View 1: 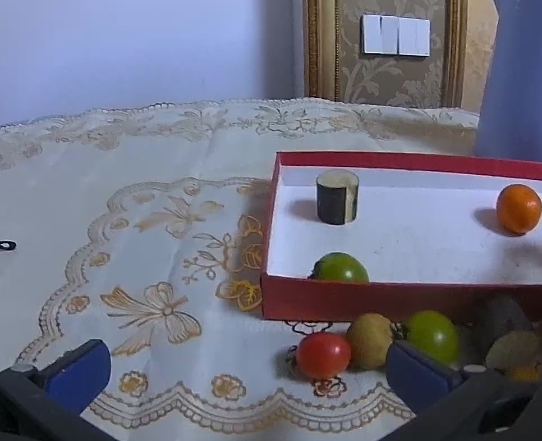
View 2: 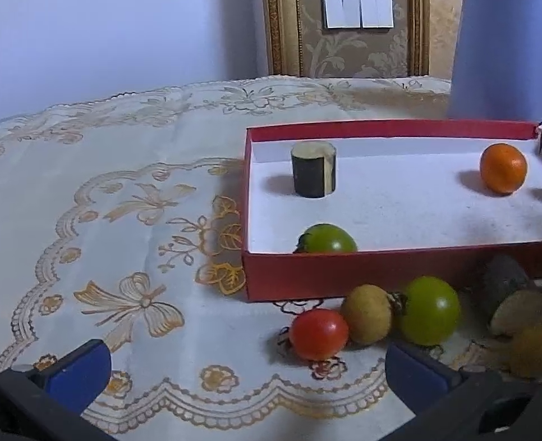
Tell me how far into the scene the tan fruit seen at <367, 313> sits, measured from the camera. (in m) 0.195 m
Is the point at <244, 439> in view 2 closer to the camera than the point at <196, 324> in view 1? Yes
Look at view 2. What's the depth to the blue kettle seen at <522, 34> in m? 0.358 m
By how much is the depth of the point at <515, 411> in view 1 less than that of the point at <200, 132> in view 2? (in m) 0.390 m
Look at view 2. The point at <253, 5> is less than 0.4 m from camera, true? No
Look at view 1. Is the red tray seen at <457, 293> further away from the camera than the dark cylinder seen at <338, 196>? No
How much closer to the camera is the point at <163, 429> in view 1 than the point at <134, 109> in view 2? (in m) 0.390 m
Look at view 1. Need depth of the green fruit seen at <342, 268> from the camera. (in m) 0.244 m
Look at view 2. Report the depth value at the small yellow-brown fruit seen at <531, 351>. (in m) 0.166 m
